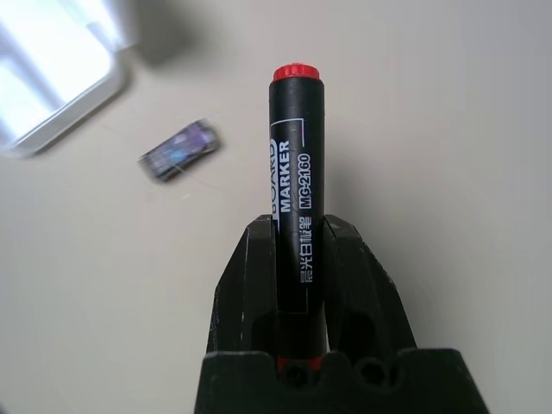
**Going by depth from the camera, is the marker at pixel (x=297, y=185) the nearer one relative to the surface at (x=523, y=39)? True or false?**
true

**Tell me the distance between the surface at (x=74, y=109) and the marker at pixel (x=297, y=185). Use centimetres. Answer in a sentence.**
Measured point to point, the surface at (x=74, y=109) and the marker at pixel (x=297, y=185) are 16.2 cm apart.

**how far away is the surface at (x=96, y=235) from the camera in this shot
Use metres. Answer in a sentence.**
The surface at (x=96, y=235) sits 0.200 m from the camera.

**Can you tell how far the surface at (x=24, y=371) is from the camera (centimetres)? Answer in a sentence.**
From where the picture was taken, the surface at (x=24, y=371) is about 19.0 cm away.

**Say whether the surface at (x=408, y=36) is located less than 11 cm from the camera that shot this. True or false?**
false

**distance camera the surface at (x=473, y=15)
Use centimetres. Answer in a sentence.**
The distance between the lens and the surface at (x=473, y=15) is 22.8 cm.

